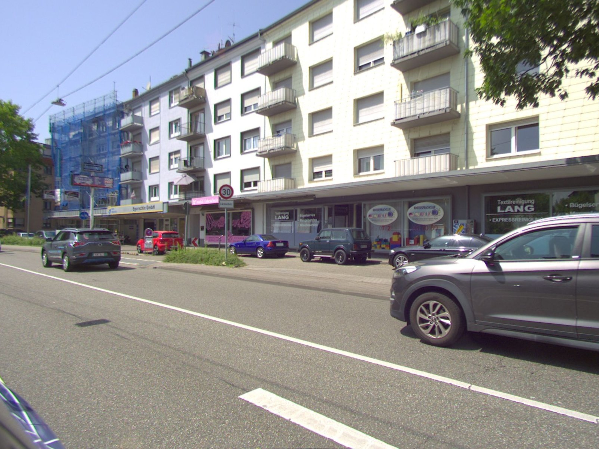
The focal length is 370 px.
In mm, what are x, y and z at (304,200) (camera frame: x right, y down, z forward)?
(287, -1361, 21779)

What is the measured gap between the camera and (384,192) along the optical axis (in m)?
19.0

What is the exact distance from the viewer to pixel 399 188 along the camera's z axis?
17.7m

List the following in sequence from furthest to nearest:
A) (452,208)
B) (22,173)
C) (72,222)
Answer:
(22,173) → (72,222) → (452,208)

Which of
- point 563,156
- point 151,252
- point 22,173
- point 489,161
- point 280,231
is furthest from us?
point 22,173

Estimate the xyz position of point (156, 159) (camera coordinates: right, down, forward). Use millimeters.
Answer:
(-14277, -6371, 38142)

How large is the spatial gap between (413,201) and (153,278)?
40.9 ft

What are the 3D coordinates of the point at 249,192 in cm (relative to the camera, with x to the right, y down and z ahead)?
(-363, -233, 2786)

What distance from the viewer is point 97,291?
9.78m

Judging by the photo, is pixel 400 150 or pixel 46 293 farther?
pixel 400 150

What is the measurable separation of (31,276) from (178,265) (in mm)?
5170

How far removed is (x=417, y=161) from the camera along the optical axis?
16778mm

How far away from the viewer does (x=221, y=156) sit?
31335mm

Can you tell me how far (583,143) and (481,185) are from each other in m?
3.83

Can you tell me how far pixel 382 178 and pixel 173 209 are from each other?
20065 millimetres

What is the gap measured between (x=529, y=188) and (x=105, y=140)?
44.8m

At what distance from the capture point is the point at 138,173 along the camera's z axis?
40844mm

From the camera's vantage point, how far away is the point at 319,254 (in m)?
17.5

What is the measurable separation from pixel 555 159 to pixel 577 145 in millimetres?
2070

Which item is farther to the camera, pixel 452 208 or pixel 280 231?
pixel 280 231

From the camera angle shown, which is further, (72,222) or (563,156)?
(72,222)

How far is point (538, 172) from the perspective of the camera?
1300 centimetres

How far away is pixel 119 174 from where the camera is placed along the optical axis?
41.5 meters
